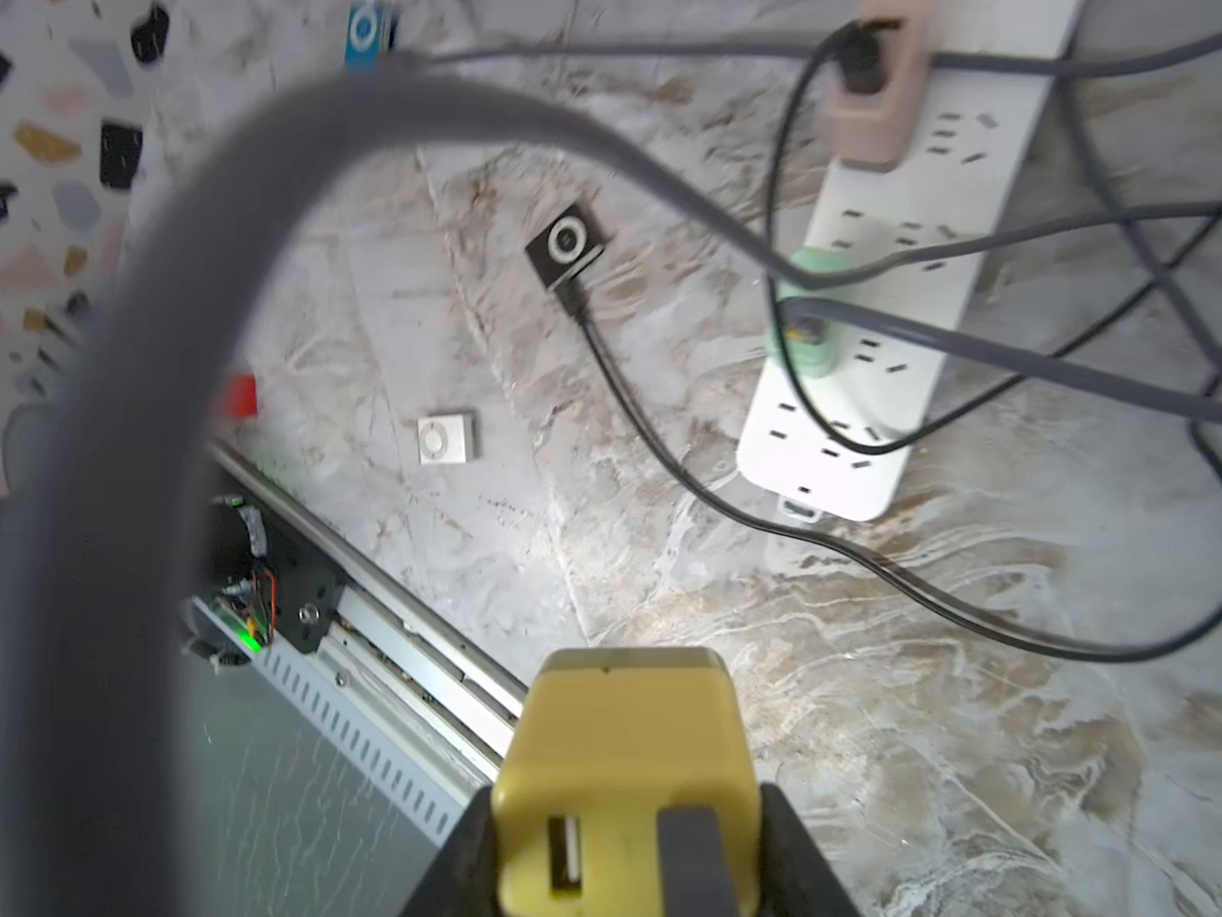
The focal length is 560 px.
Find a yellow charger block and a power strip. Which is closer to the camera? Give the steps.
Yellow charger block: at (632, 734), depth ≈ 8.8 cm
Power strip: at (936, 199), depth ≈ 23.8 cm
Depths: 8.8 < 23.8
Answer: yellow charger block
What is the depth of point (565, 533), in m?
0.34
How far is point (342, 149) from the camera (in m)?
0.06
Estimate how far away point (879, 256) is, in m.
0.25
